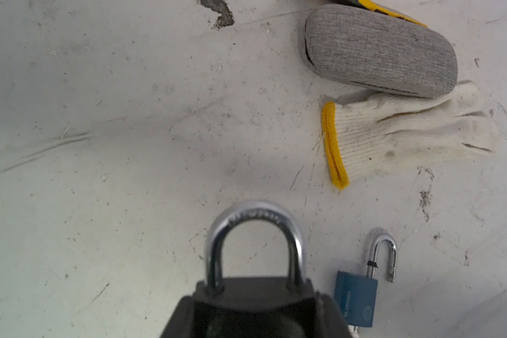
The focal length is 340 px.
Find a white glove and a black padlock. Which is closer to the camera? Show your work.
White glove: at (387, 134), depth ≈ 29.6 cm
Black padlock: at (254, 320), depth ≈ 7.8 cm
Compare the depths: 7.8 < 29.6
Closer: black padlock
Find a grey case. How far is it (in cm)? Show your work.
Pixel: (370, 49)
Endpoints: (373, 88), (389, 16)
Apparent span = √((389 - 373)² + (88 - 16)²) = 74 px
Physical span ≈ 6.1 cm
Distance from the camera = focal length × physical span / apparent span = 340 × 6.1 / 74 = 28.0 cm
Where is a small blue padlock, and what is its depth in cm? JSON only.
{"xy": [353, 294], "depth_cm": 26.5}
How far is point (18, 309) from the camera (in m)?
0.197
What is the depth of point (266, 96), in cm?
27.5
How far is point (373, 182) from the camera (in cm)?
30.4
